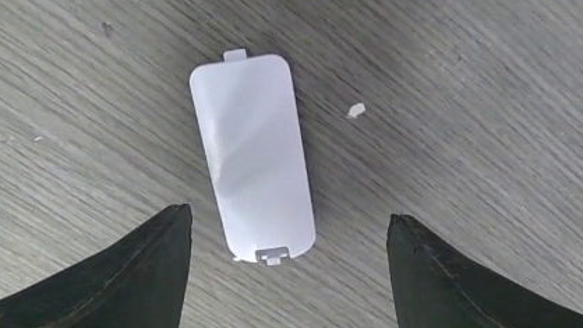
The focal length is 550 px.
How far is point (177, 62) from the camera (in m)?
0.146
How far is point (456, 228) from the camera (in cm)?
16.9
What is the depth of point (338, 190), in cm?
16.3
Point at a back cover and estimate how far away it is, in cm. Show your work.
Pixel: (251, 154)
Endpoints: (233, 50), (280, 258)
Span in the image = √((280 - 233)² + (258 - 50)²) = 213 px
Real span ≈ 6.4 cm
Distance = focal length · real span / span in the image = 550 · 6.4 / 213 = 16.5 cm
